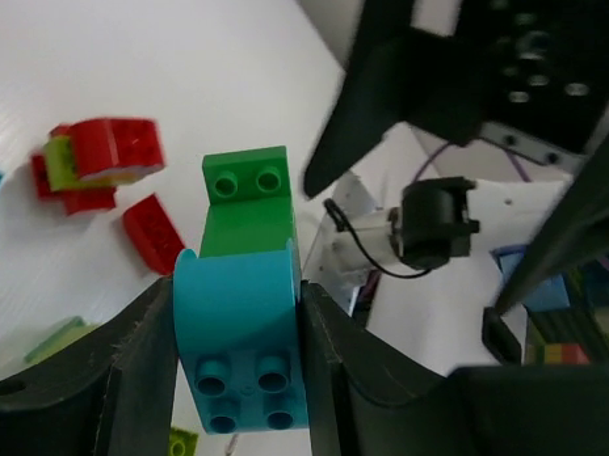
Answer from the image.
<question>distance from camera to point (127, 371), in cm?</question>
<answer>I'd say 8.3 centimeters.</answer>
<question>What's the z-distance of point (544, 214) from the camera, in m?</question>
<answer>It's about 0.500 meters away.</answer>
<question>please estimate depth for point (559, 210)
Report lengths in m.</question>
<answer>0.180 meters, roughly.</answer>
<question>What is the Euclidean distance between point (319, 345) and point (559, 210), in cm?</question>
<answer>I'd say 12.0 centimeters.</answer>
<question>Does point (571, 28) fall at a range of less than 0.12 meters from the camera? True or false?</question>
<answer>false</answer>
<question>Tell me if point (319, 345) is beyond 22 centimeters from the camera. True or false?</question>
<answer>false</answer>
